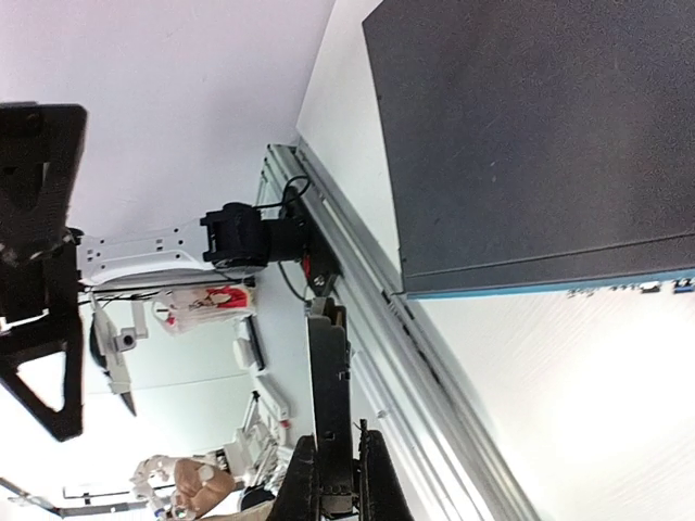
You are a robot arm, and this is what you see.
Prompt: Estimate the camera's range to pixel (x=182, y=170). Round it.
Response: about 60 centimetres

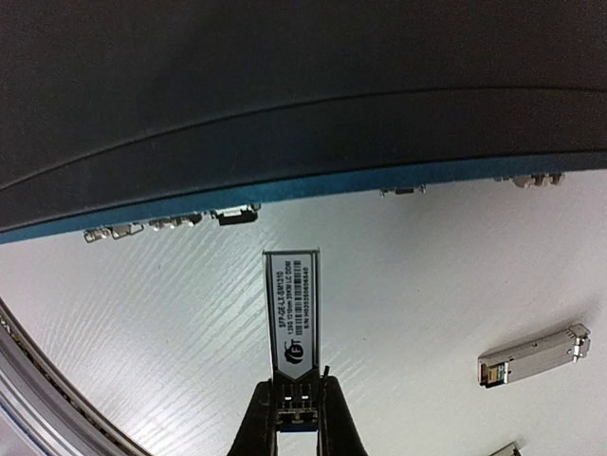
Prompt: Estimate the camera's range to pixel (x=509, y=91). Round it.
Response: about 6 centimetres

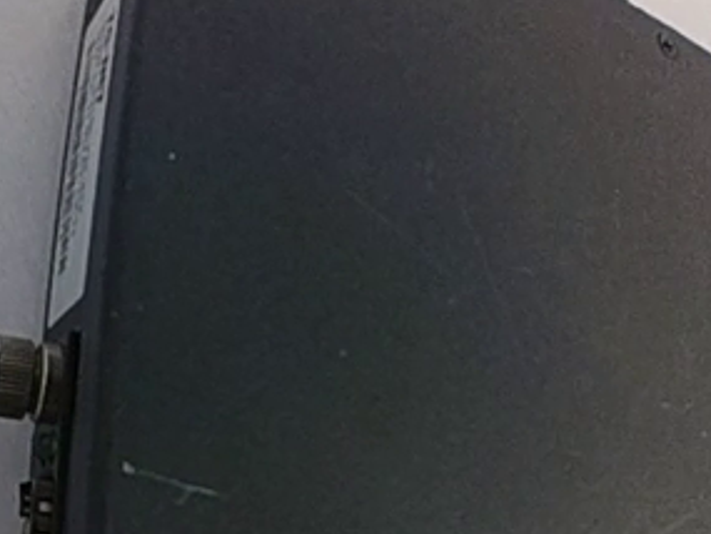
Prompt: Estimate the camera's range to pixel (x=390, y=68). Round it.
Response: about 11 centimetres

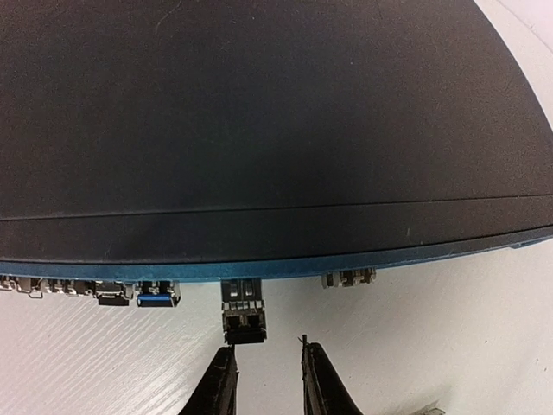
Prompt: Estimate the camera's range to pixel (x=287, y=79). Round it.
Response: about 11 centimetres

